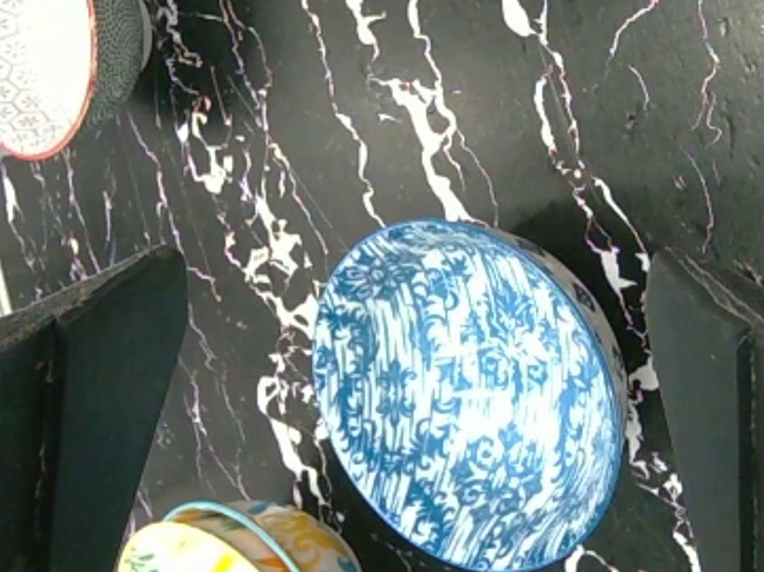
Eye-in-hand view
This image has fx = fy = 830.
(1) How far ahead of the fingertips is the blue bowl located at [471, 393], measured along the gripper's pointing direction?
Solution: 5.3 centimetres
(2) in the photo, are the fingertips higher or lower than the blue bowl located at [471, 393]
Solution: higher
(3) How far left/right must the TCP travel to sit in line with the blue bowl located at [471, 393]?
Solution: 1.3 centimetres to the right
